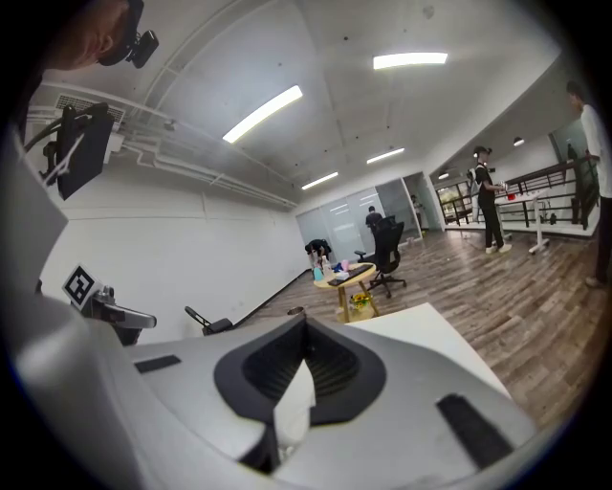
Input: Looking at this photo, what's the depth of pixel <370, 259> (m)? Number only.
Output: 2.14
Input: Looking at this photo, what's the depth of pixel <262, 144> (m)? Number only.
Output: 3.14
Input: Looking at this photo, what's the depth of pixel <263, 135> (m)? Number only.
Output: 2.83
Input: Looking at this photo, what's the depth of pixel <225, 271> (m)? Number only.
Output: 2.58
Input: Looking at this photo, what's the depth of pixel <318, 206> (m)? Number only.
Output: 5.62
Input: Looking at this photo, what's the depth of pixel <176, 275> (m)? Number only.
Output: 1.74
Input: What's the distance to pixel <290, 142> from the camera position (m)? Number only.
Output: 3.35
